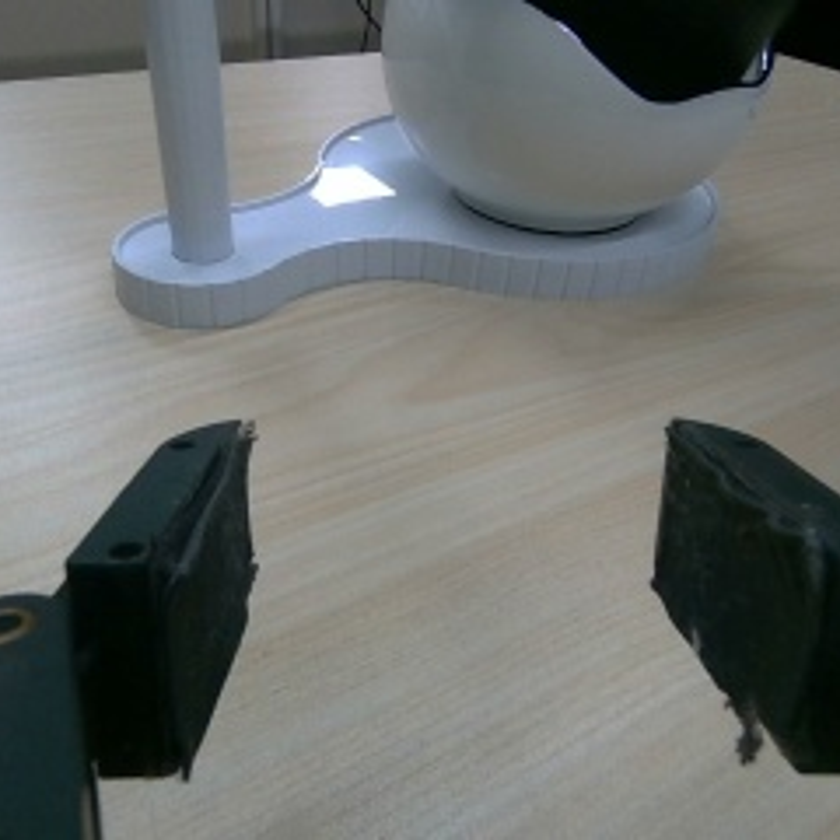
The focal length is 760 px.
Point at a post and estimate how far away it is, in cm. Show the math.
Pixel: (187, 131)
Edge pixels: (158, 134), (221, 128)
Size in the image = sqrt((221 - 158)^2 + (134 - 128)^2) = 63 px
Actual size: about 1.8 cm
Distance = focal length * actual size / size in the image = 760 * 1.8 / 63 = 21.7 cm
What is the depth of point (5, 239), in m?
0.278
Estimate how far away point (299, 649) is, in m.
0.151
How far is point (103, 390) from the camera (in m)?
0.211
